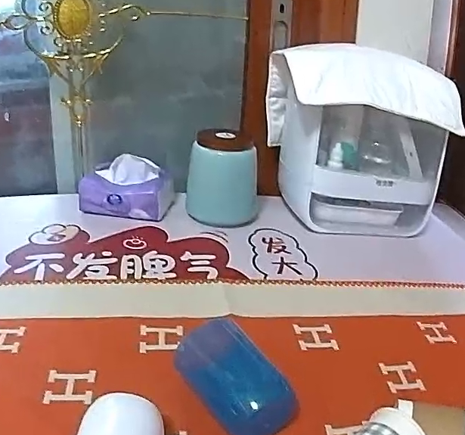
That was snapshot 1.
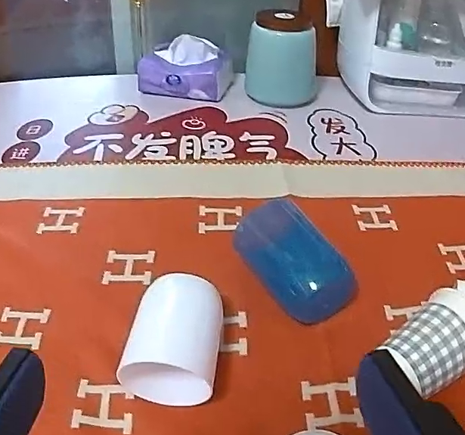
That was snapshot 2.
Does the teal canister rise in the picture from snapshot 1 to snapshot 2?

Yes

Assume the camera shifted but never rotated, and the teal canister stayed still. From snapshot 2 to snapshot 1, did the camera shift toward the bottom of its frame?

No

